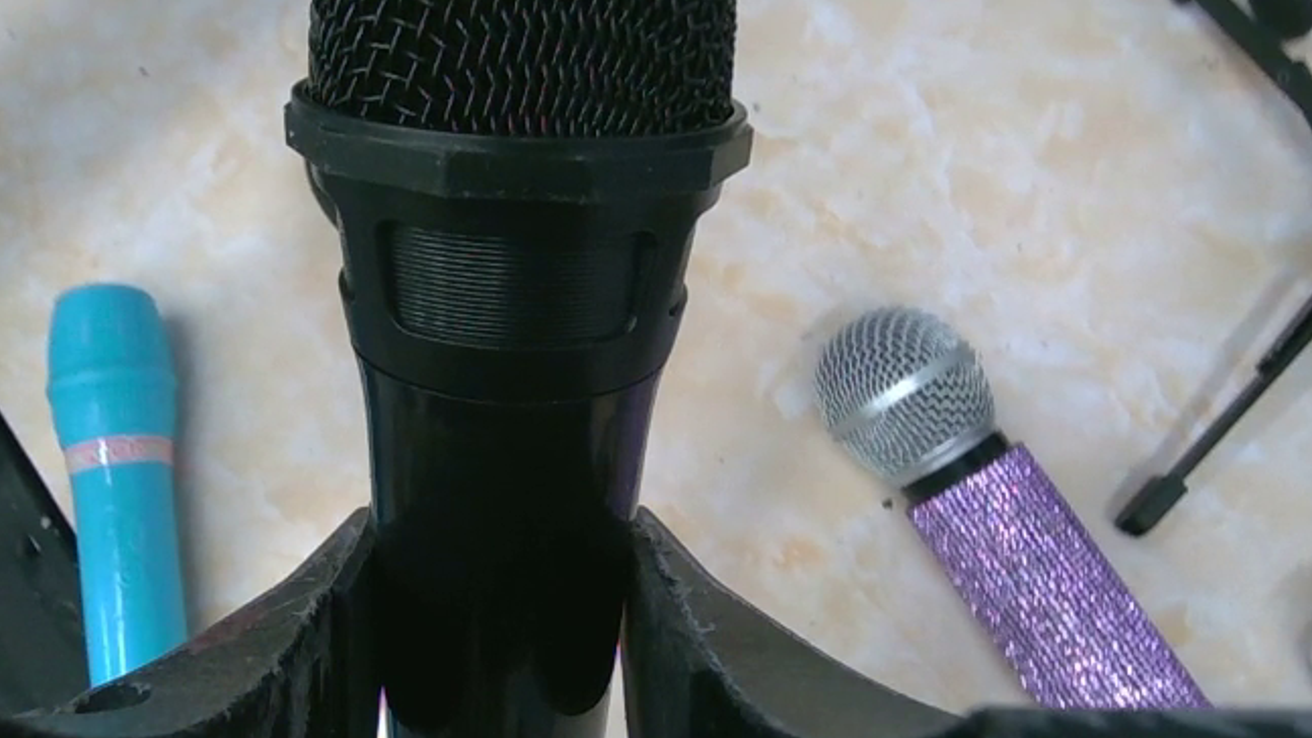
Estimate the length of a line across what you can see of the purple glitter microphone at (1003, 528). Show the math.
True size ≈ 3.9 cm
Opposite edges: (944, 569), (1059, 492)
Apparent size = √((1059 - 944)² + (569 - 492)²) = 138 px
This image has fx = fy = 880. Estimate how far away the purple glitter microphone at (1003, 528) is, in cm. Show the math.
Distance from the camera = focal length · true size / apparent size = 880 · 3.9 / 138 = 24.9 cm
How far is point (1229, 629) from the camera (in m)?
0.27
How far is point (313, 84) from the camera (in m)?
0.09
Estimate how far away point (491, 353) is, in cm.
9.2
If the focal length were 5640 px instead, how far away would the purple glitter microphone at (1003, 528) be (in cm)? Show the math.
Distance from the camera = focal length · true size / apparent size = 5640 · 3.9 / 138 = 159.4 cm
